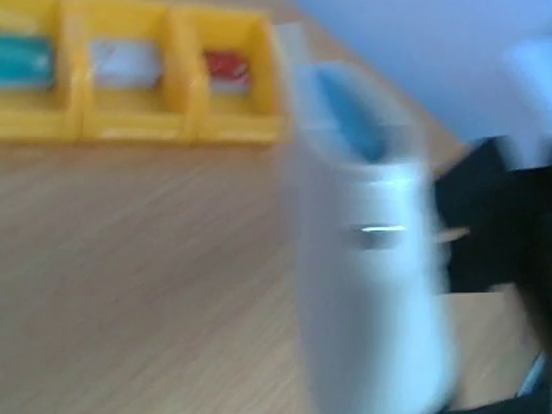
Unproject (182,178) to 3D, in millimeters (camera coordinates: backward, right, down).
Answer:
(-646, -99, -31)

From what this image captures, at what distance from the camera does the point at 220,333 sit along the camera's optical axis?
0.551m

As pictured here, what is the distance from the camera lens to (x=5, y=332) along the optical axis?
484mm

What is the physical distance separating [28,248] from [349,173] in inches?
18.58

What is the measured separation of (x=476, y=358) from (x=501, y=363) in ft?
0.098

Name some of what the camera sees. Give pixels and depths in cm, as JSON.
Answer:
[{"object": "card holder", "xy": [372, 271], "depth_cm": 13.5}, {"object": "yellow three-compartment tray", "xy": [78, 122], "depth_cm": 59.1}]

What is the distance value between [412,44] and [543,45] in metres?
0.784

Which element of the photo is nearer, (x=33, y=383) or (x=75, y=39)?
(x=33, y=383)

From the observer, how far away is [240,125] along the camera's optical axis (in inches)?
26.35

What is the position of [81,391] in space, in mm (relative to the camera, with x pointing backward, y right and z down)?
(-479, -150, 142)

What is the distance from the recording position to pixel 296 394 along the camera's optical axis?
0.542 meters

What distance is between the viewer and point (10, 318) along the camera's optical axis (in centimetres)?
49.2

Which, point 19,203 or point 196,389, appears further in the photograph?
point 19,203

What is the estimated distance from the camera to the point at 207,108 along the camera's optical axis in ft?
2.112

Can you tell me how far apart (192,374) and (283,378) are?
82mm

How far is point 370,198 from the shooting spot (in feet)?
0.412

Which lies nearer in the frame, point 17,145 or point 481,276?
point 481,276

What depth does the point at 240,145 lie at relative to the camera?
2.317 feet
